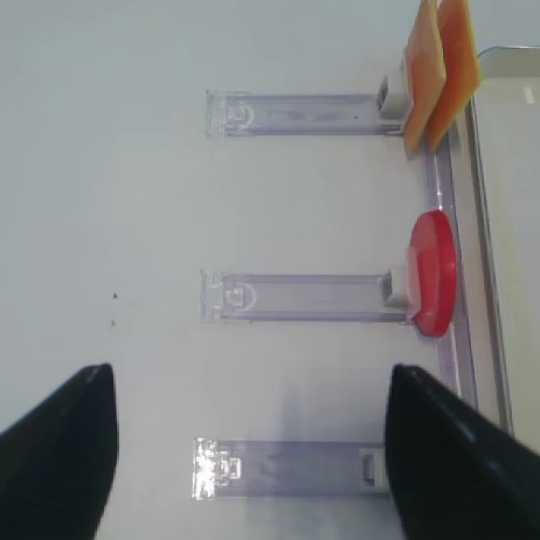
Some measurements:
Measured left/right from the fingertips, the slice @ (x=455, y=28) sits 13.9 centimetres to the right.
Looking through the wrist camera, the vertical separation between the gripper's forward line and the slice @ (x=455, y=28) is 7.1 centimetres up.
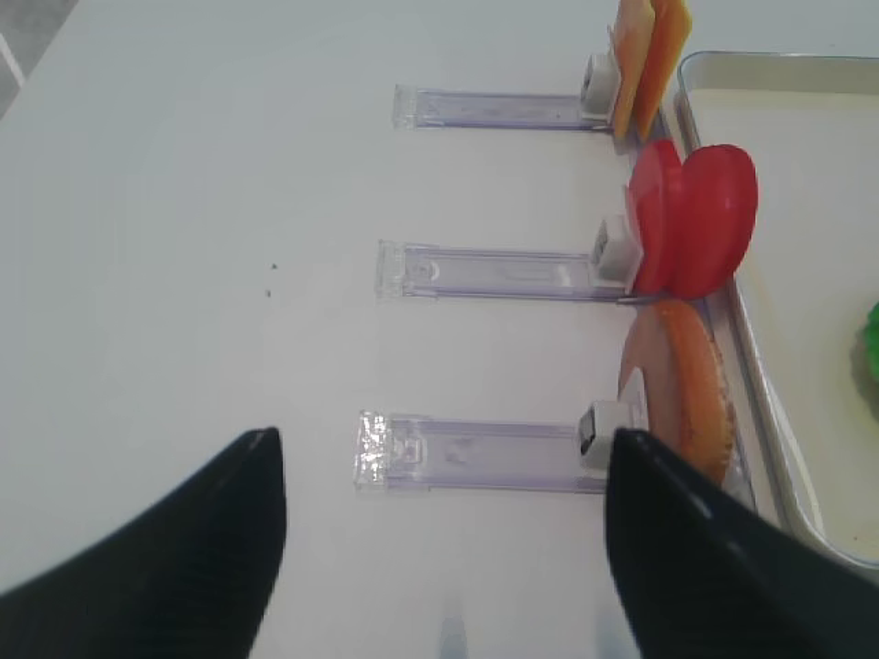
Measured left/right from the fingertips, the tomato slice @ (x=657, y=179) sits 11.0 centimetres to the right.
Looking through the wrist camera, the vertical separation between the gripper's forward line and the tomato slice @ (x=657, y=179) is 0.3 centimetres up.
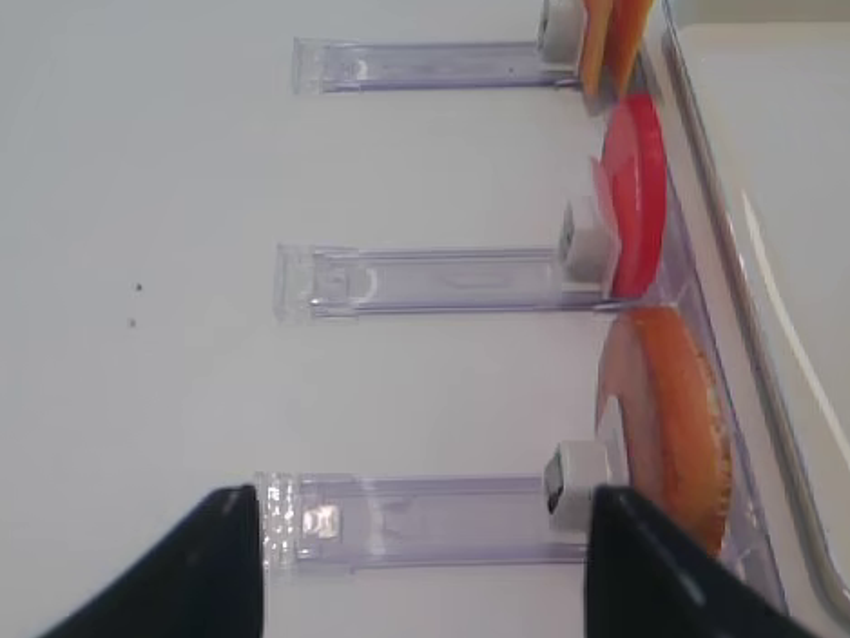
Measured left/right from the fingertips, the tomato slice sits 8.3 centimetres to the right.
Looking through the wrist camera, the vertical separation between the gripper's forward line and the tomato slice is 0.5 centimetres up.
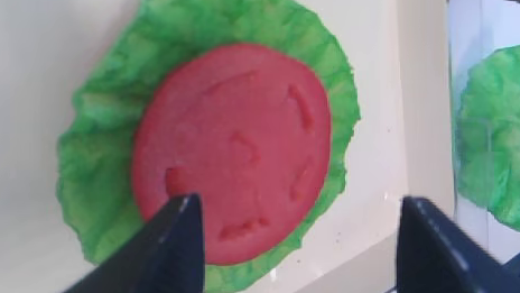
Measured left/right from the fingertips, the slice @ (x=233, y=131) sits 2.3 centimetres to the left.
